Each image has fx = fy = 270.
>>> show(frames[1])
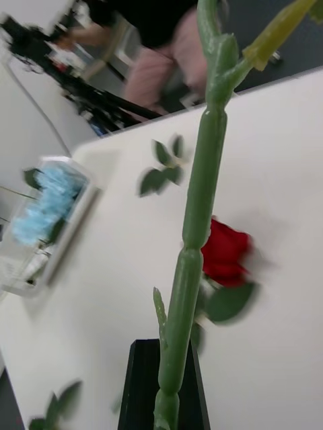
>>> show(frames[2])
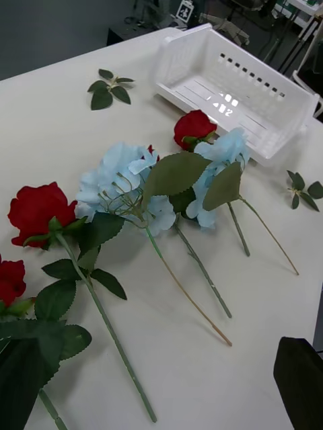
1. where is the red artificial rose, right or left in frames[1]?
Right.
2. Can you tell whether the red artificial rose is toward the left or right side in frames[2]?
Left.
